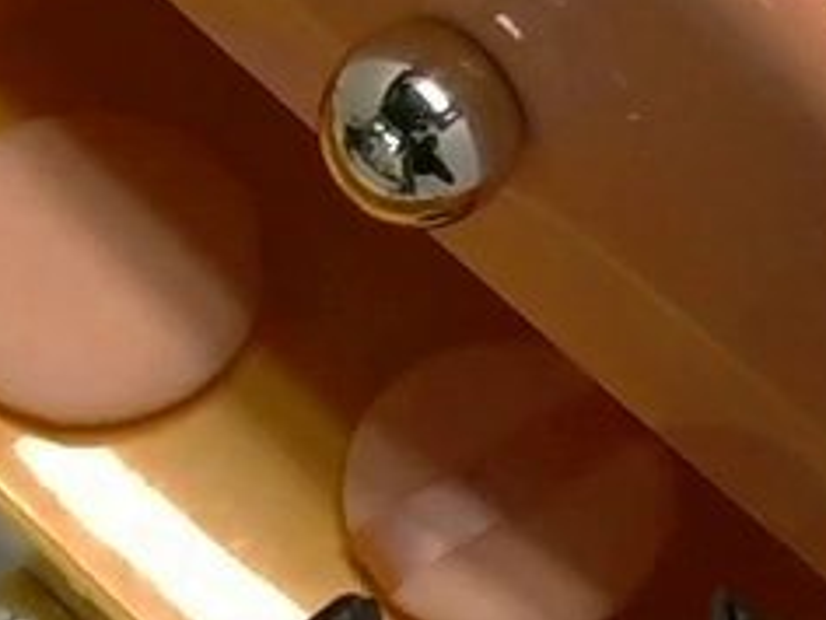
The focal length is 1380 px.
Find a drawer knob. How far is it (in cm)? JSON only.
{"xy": [425, 117], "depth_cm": 15.1}
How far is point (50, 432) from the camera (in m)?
0.240
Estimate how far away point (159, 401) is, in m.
0.242
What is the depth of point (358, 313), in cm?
25.8
